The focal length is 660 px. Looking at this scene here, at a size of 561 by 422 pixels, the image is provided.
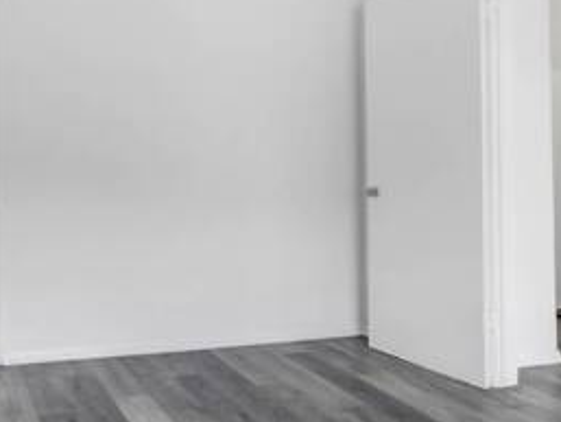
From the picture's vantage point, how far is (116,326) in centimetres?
375

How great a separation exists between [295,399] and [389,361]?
0.88 meters

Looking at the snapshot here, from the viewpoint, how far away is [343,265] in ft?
14.7

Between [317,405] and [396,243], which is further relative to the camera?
[396,243]

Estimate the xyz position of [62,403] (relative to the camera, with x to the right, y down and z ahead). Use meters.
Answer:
(-1.02, 0.90, 2.99)

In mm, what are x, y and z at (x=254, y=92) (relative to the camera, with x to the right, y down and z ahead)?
(-179, -732, 4085)

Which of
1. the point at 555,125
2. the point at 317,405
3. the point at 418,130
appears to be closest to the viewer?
the point at 317,405

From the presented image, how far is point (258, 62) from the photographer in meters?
4.09

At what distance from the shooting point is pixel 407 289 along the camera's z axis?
13.1 feet

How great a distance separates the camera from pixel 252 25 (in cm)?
406

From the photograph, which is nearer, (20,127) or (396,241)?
(20,127)

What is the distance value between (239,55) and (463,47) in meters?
1.25

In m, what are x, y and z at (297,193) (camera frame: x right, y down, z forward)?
(0.08, -0.12, 4.27)

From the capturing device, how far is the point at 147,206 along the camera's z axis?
149 inches

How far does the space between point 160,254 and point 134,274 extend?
7.7 inches

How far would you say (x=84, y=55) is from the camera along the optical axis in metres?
3.53

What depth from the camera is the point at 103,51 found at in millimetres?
3590

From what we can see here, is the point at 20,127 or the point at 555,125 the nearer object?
the point at 20,127

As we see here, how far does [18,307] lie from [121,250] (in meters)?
0.66

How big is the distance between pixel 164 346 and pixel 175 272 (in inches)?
17.3

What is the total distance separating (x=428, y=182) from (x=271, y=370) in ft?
4.32

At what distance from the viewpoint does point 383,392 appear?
3465 mm

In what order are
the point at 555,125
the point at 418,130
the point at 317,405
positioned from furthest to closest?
the point at 555,125 > the point at 418,130 > the point at 317,405
